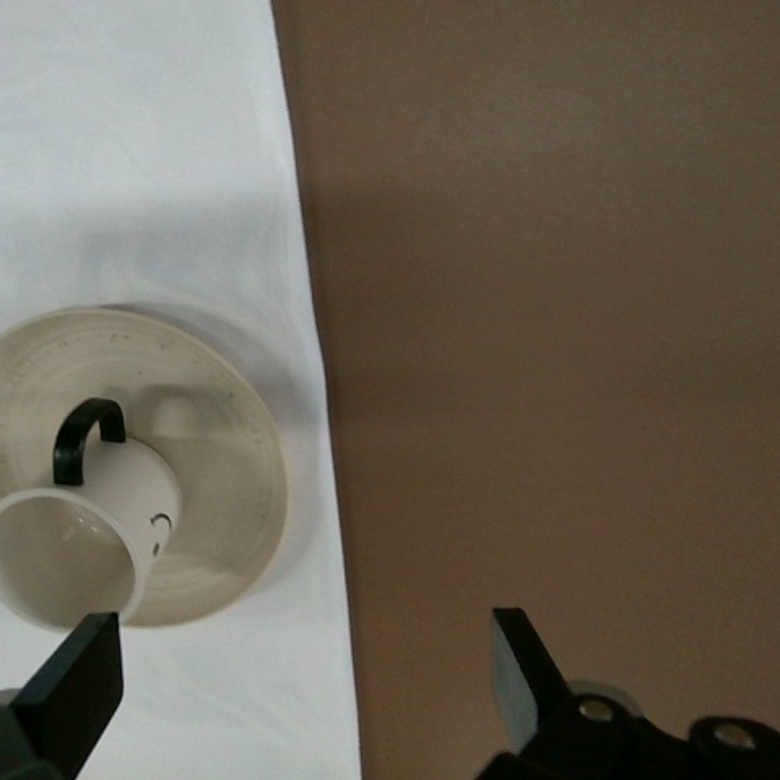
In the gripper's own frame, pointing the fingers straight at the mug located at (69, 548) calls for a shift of 18 cm to the left and 8 cm down.
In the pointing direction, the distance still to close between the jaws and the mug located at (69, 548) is 26 cm.
